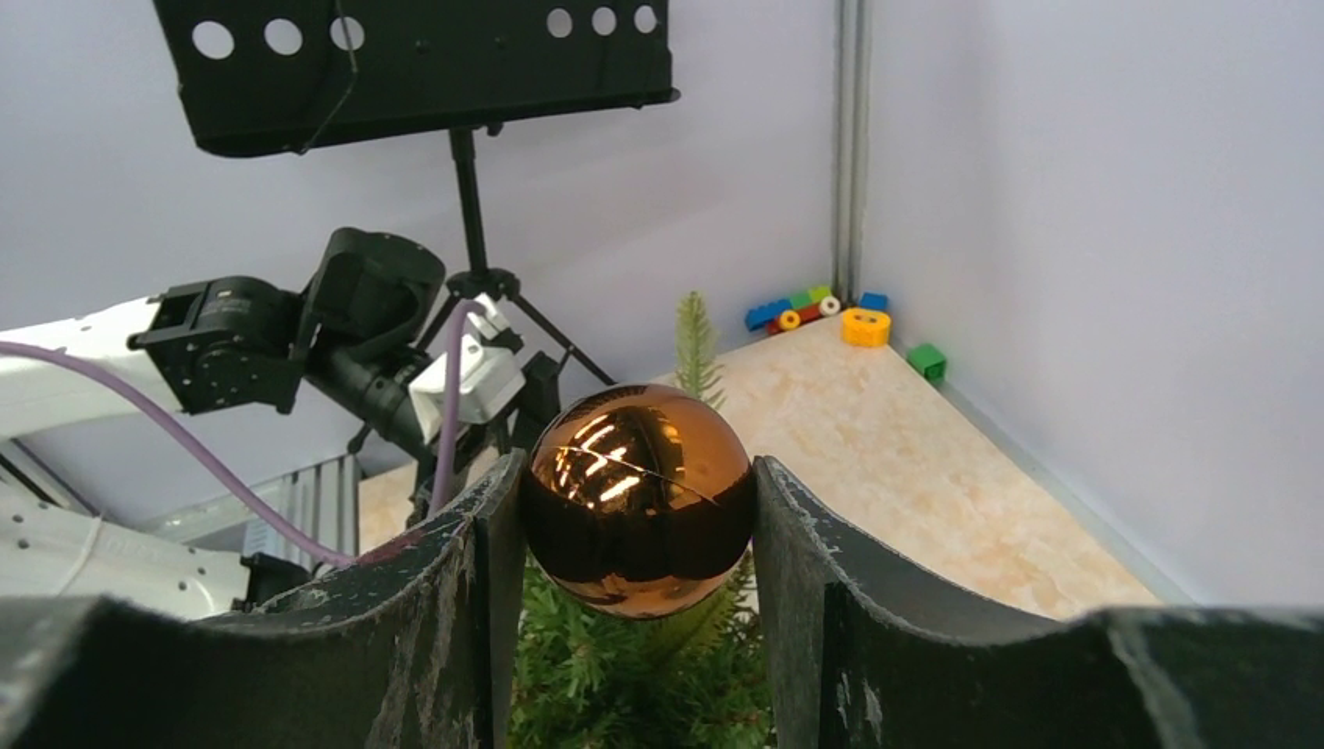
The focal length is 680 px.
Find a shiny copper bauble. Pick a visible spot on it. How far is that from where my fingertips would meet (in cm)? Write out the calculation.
Where the fingertips would meet: pixel (644, 472), depth ≈ 14.9 cm
Shiny copper bauble: pixel (636, 492), depth ≈ 12.1 cm
Forward = object depth - fingertip depth = 12.1 - 14.9 = -2.8 cm
Right of the fingertips ≈ -0.1 cm
Down from the fingertips ≈ 0.0 cm
Distance = sqrt(forward^2 + right^2 + down^2) = sqrt((-2.8)^2 + (-0.1)^2 + 0.0^2) = 2.8 cm
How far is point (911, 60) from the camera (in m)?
0.72
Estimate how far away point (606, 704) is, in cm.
23.9
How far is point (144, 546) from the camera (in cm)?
51.0
